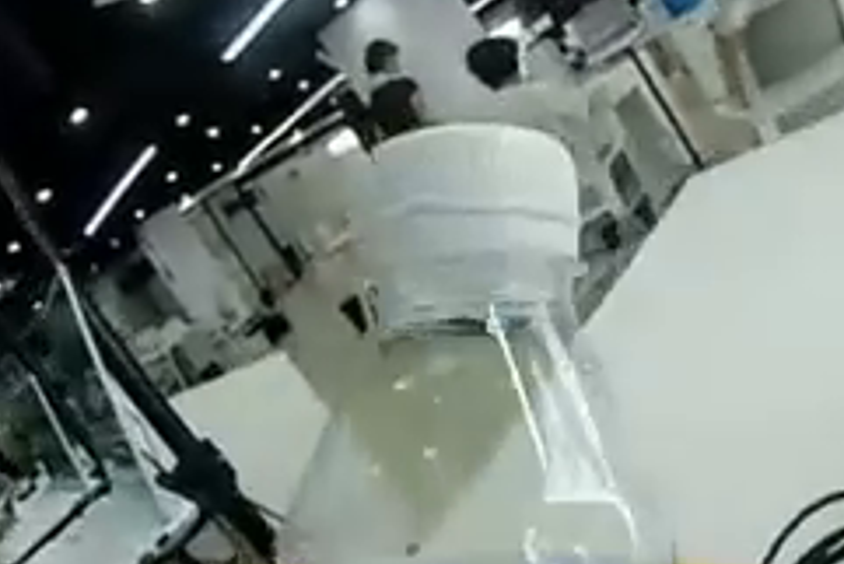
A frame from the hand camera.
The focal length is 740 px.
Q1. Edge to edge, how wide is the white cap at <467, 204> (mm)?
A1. Around 30 mm

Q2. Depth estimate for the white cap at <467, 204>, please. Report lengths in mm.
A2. Around 97 mm

